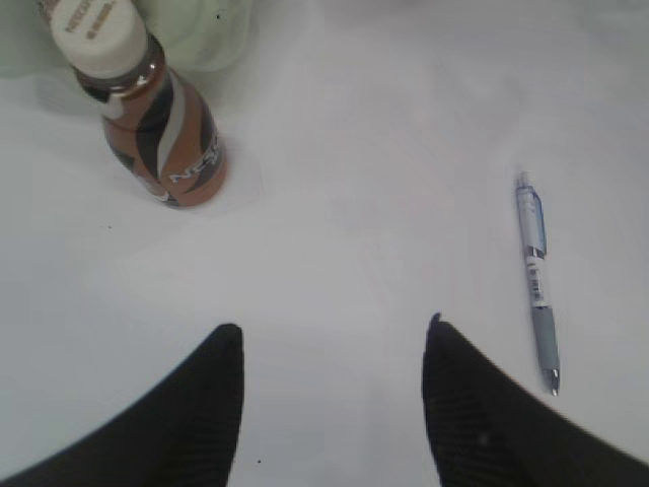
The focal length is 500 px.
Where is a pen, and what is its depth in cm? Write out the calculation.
Pixel: (530, 210)
Edges: (525, 172), (553, 395)
Span in the image = √((553 − 525)² + (395 − 172)²) = 225 px
Actual span ≈ 15.1 cm
Depth = focal length × actual span / span in the image = 500 × 15.1 / 225 = 33.6 cm
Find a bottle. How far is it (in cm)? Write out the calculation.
Pixel: (158, 124)
Edges: (103, 122), (173, 71)
Span in the image = √((173 − 103)² + (122 − 71)²) = 87 px
Actual span ≈ 4.1 cm
Depth = focal length × actual span / span in the image = 500 × 4.1 / 87 = 23.6 cm
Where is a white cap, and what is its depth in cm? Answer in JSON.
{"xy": [99, 35], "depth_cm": 18.5}
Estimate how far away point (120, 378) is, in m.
0.314
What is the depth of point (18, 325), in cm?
31.8
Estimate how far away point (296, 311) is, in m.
0.329
